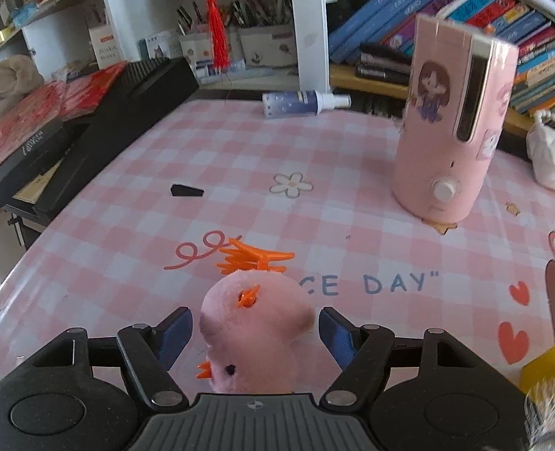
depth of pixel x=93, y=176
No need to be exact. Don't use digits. thirty-two centimetres
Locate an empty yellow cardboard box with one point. can't see any empty yellow cardboard box
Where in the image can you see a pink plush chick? x=254, y=324
